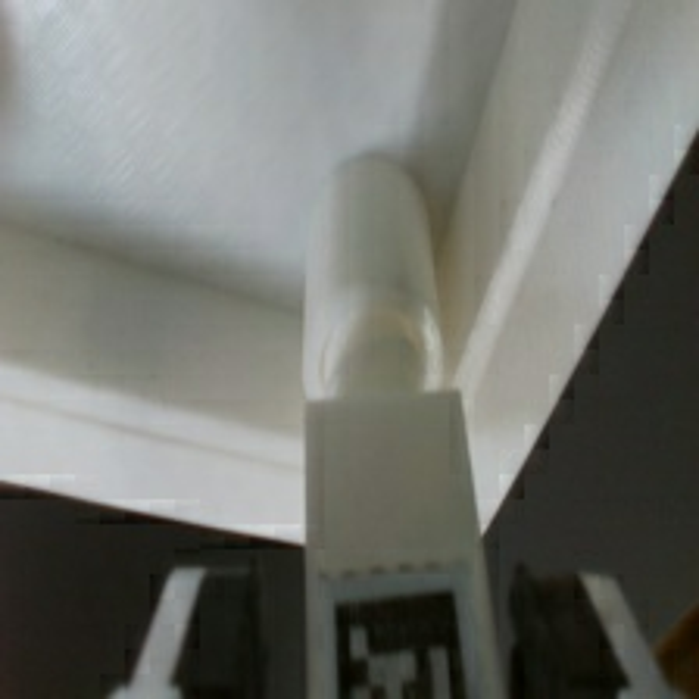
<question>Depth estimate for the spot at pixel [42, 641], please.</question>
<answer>23.2cm</answer>
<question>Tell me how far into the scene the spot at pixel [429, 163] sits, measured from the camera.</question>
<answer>12.3cm</answer>
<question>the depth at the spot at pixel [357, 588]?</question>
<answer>7.1cm</answer>
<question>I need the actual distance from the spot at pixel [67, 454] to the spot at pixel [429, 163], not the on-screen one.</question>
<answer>10.1cm</answer>
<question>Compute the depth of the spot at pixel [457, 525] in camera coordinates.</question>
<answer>7.5cm</answer>
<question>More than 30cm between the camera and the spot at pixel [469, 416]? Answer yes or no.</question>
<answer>No</answer>
